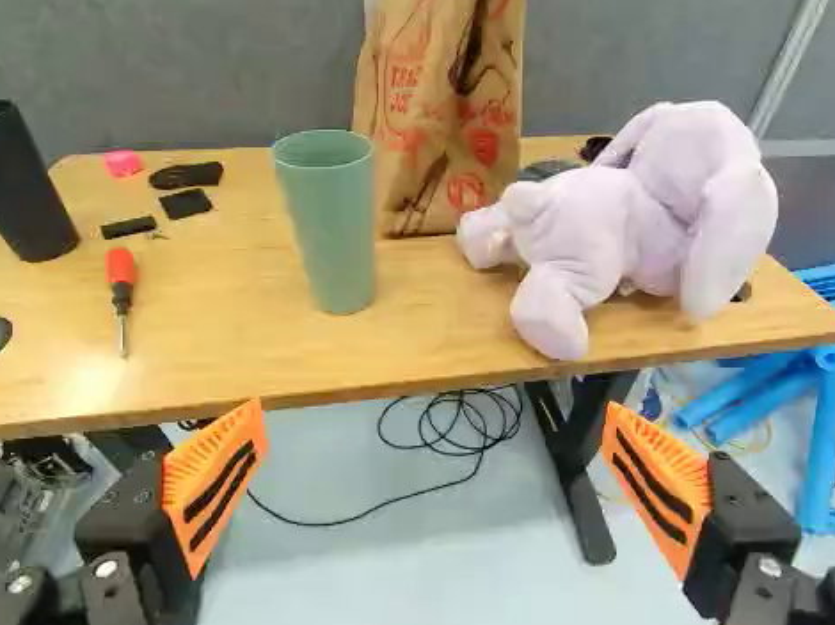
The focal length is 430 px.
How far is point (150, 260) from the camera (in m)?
0.534
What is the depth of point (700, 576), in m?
0.116
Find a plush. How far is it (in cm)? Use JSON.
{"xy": [672, 212], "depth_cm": 41.4}
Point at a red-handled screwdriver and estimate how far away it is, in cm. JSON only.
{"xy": [119, 261], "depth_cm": 48.7}
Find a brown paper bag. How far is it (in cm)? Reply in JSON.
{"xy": [443, 48], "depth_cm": 44.0}
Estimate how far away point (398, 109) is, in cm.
61.3
